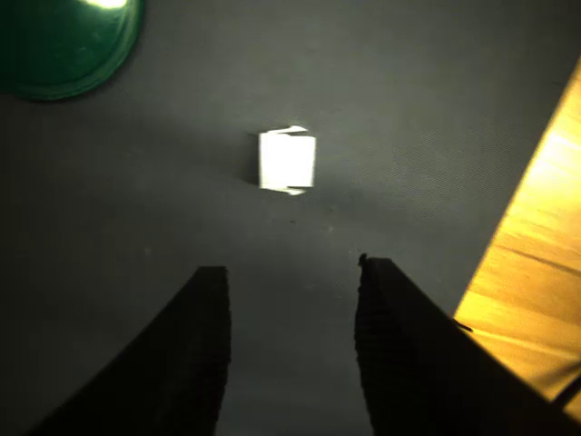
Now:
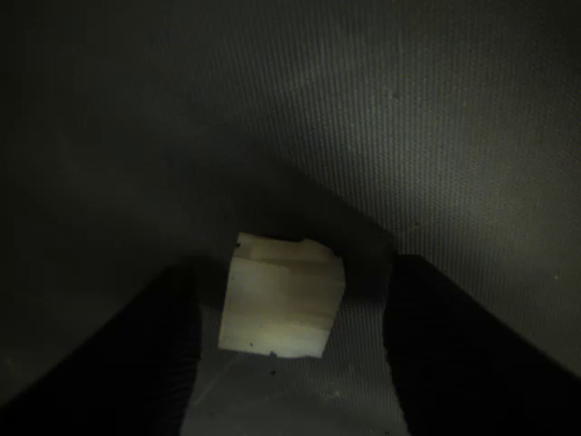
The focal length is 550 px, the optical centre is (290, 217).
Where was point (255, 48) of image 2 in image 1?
[203, 16]
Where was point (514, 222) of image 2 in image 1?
[349, 69]
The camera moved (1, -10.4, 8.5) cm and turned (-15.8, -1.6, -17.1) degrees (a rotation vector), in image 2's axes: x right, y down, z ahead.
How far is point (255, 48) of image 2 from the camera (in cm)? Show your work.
In image 1: (203, 16)
Lens distortion: small
Without the rotation = (203, 16) rotated by (15.8, 1.6, 17.1) degrees = (304, -196)
Parallax in y = -196 - 48 = -244 px
Pixels from centre = -196 - 217 = -413 px
Depth = (focal length * move down - pixels from centre * move ahead) / parallax = (550 * (-10.4) - (-413) * 8.5) / (-244) = (-5720 - (-3510.5)) / (-244) = -2209.5 / (-244) = 9.1 cm
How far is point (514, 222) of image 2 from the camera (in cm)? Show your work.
In image 1: (349, 69)
Lens distortion: small
Without the rotation = (349, 69) rotated by (15.8, 1.6, 17.1) degrees = (443, -79)
Parallax in y = -79 - 222 = -301 px
Pixels from centre = -79 - 217 = -296 px
Depth = (focal length * move down - pixels from centre * move ahead) / parallax = (550 * (-10.4) - (-296) * 8.5) / (-301) = (-5720 - (-2516)) / (-301) = -3204 / (-301) = 10.6 cm
